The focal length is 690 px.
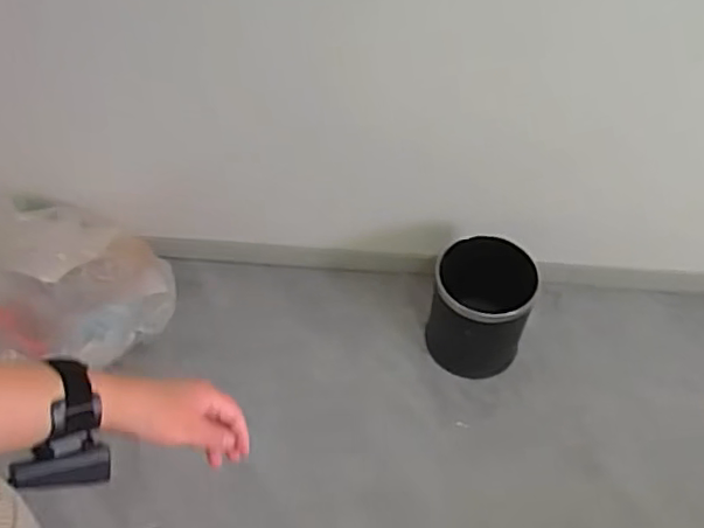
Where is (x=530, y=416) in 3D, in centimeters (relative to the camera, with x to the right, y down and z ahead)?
(40.7, 34.7, 156.8)

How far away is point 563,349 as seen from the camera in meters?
1.686

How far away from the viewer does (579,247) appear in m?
1.778

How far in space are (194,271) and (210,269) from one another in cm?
4.3

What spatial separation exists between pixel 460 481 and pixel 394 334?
0.393 m

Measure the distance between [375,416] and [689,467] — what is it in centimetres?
68.6

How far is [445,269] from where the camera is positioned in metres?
1.537

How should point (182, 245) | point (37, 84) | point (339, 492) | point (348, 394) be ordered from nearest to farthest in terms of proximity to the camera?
point (37, 84), point (339, 492), point (348, 394), point (182, 245)

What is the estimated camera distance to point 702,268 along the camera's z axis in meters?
1.751

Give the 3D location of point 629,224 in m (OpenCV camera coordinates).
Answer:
(0.696, -0.098, 1.720)

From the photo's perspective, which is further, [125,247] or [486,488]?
[125,247]

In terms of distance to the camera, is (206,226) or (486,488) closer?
(486,488)

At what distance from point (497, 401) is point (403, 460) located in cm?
26.6

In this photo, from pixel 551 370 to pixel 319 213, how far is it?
27.04 inches

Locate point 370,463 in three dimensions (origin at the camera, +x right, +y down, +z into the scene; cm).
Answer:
(4.1, 43.9, 152.0)

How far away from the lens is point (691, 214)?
1676mm

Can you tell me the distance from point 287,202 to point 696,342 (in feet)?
3.502

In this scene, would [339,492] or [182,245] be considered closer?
[339,492]

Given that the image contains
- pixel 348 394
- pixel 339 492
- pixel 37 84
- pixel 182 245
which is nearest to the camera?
pixel 37 84

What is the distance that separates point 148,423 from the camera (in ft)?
1.785

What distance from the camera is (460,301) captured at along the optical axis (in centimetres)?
148.1

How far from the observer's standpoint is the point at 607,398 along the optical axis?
5.272ft

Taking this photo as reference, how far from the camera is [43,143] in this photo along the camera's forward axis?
1471 millimetres
